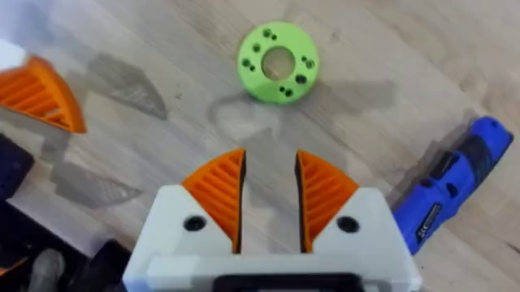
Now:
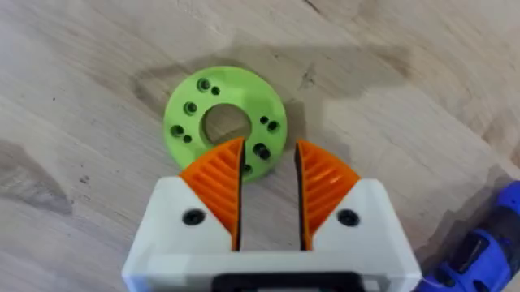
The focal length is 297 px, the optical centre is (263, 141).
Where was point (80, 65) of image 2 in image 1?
[187, 18]
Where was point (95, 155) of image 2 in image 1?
[188, 80]
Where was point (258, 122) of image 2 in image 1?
[300, 59]
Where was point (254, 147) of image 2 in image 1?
[296, 77]
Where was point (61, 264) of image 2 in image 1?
[156, 156]
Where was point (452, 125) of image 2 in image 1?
[437, 76]
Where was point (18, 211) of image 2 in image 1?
[134, 115]
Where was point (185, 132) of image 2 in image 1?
[251, 63]
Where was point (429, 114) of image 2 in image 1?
[420, 67]
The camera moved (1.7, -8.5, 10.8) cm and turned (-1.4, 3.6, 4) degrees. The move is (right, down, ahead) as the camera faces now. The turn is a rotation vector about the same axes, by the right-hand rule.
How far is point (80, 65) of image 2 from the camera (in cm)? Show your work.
Same point in image 1: (187, 18)
Lens distortion: small
Corrected for the turn = (187, 18) rotated by (1.4, -3.6, -4) degrees = (157, 13)
Disparity in x = 157 - 80 = 77 px
Pixels from centre = 157 - 263 = -106 px
Depth = (focal length * move right - pixels from centre * move ahead) / disparity = (297 * 1.7 - (-106) * 10.8) / 77 = (504.9 - (-1144.8)) / 77 = 1649.7 / 77 = 21.4 cm
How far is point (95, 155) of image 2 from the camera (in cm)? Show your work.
Same point in image 1: (188, 80)
Lens distortion: small
Corrected for the turn = (188, 80) rotated by (1.4, -3.6, -4) degrees = (163, 77)
Disparity in y = 77 - 155 = -78 px
Pixels from centre = 77 - 141 = -64 px
Depth = (focal length * move down - pixels from centre * move ahead) / disparity = (297 * (-8.5) - (-64) * 10.8) / (-78) = (-2524.5 - (-691.2)) / (-78) = -1833.3 / (-78) = 23.5 cm
